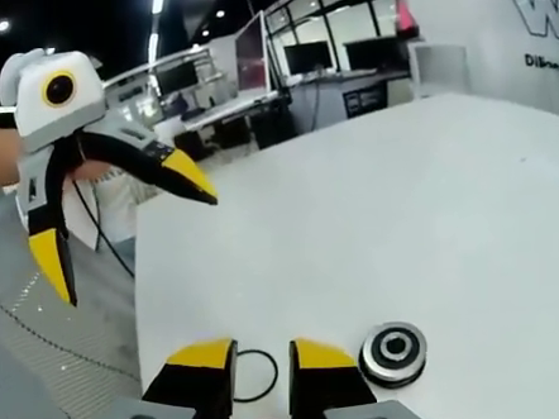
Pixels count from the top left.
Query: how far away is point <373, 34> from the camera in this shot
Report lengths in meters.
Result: 2.707 m
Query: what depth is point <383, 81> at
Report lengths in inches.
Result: 72.5 in
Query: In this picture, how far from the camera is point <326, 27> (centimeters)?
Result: 315.1 cm
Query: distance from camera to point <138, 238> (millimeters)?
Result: 379 mm
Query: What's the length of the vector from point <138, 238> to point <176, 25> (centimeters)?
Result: 427.3 cm
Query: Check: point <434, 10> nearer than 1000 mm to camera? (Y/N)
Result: N
